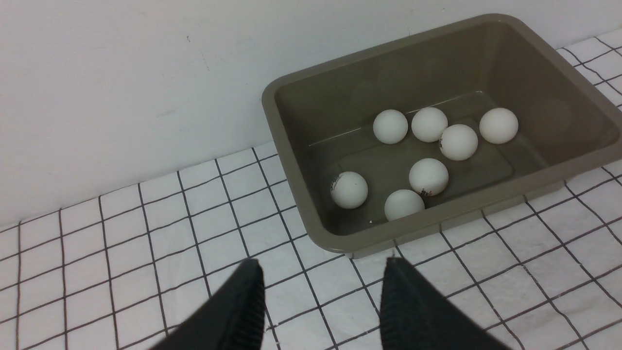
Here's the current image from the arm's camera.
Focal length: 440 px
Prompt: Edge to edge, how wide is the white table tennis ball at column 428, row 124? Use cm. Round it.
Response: Somewhere near 4 cm.

